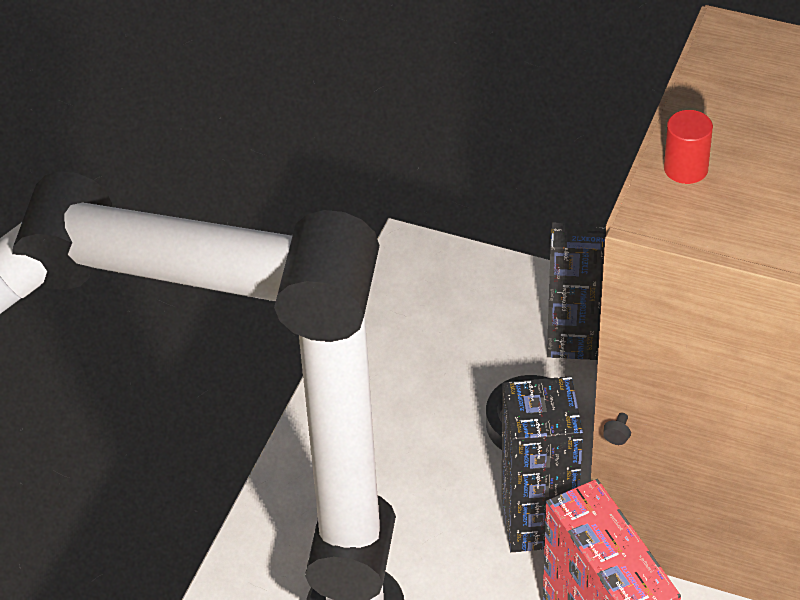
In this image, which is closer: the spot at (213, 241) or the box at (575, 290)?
The spot at (213, 241)
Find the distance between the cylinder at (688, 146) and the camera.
2.02m
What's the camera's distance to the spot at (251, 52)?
4.05m
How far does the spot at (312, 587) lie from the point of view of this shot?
2.22m
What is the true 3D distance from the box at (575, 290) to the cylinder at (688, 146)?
0.48m
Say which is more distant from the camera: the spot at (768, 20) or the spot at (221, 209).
The spot at (221, 209)
